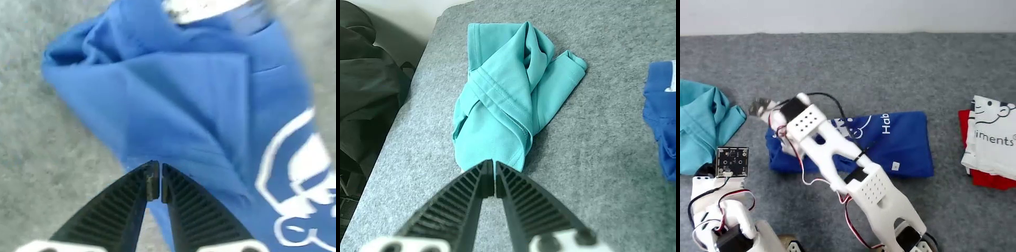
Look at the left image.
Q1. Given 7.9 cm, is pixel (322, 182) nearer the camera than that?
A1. no

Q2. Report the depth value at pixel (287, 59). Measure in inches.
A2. About 5.0 in.

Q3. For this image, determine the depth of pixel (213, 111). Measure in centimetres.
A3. Depth: 13.3 cm.

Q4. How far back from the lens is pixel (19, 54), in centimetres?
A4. Approximately 14.0 cm.

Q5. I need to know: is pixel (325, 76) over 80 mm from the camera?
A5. yes

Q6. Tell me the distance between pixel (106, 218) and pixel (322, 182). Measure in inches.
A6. That's roughly 5.3 in.

